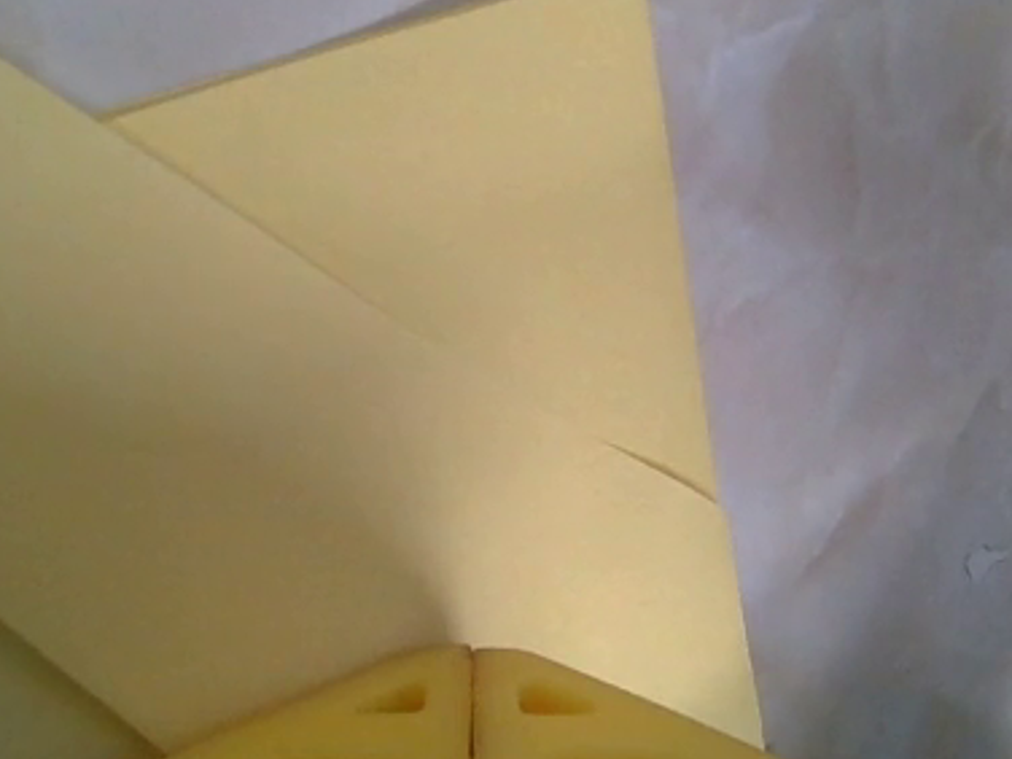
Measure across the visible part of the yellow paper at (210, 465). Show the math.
Real span ~ 3.3 cm
Edges: (77, 680), (328, 278)
Span in the image = sqrt((328 - 77)**2 + (680 - 278)**2) = 474 px
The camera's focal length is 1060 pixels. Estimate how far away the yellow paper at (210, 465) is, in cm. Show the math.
Depth = focal length * real span / span in the image = 1060 * 3.3 / 474 = 7.4 cm
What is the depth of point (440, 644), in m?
0.094
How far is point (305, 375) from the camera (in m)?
0.081
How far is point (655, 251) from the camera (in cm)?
10.7
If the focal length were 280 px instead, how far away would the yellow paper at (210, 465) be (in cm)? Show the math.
Depth = focal length * real span / span in the image = 280 * 3.3 / 474 = 1.9 cm
